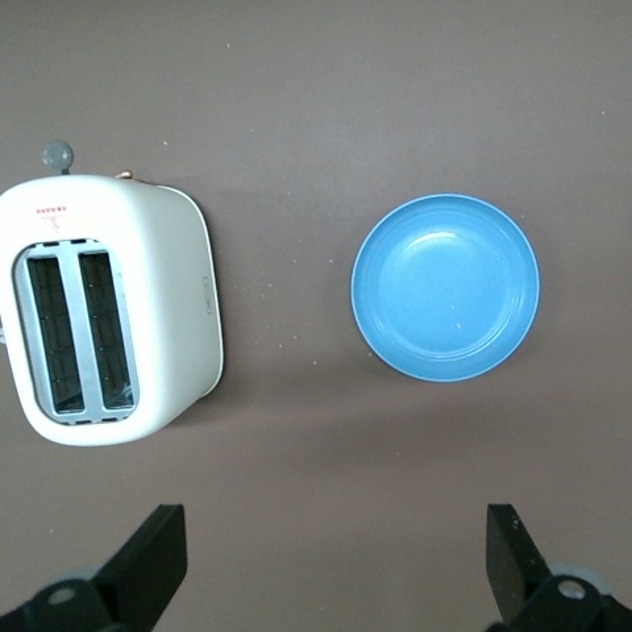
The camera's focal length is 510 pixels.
### Could you work out how far sideways the hand has to go to line up with the blue plate located at (447, 270)?
9.2 cm to the right

### Could you work out how far sideways the hand has to go to line up with the toaster located at (104, 263)?
21.0 cm to the left

### Would the hand remain short of the blue plate located at (447, 270) following a 60 cm forward move along its axis?
no

### Tell me how much farther the gripper must advance to line up with the toaster located at (104, 263).
about 26.3 cm

